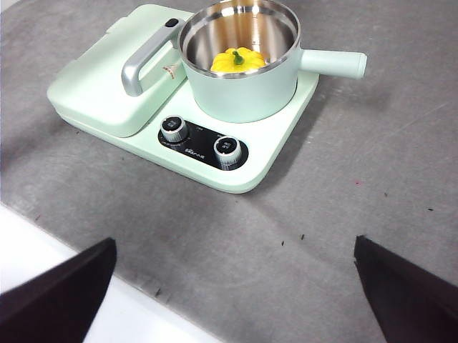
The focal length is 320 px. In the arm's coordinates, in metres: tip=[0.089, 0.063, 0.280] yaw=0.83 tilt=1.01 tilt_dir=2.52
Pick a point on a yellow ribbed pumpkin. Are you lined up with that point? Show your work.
Yellow ribbed pumpkin: at (237, 59)
Spot straight below the gripper: below the image
Offset right in the image ≈ -0.025 m
Offset up in the image ≈ 0.328 m
Image right, in the arm's axes = (cos(yaw), sin(yaw)) = (cos(0.83), sin(0.83)) = (0.675, 0.738)
Image up, in the arm's axes = (-sin(yaw), cos(yaw)) = (-0.738, 0.675)
Move = offset right · image right + offset up · image up = -0.025 · (0.675, 0.738) + 0.328 · (-0.738, 0.675) = (-0.259, 0.203) m
New position = tip + move = (0.089, 0.063) + (-0.259, 0.203) = (-0.170, 0.266) m
Length of the move = √((-0.259)² + 0.203²) = 0.329 m
Lined up (within 0.02 m)? 0.329 ≥ 0.02, so no
